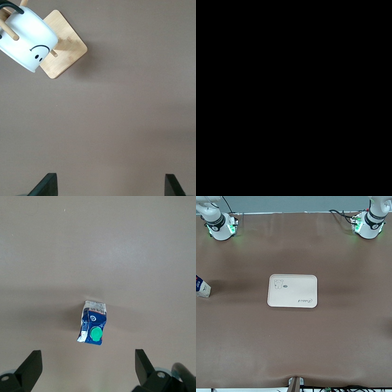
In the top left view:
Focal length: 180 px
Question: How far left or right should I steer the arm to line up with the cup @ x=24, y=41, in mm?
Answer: From here, 165 mm left.

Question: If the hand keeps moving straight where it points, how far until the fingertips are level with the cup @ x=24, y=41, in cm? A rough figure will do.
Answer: Around 17 cm to go.

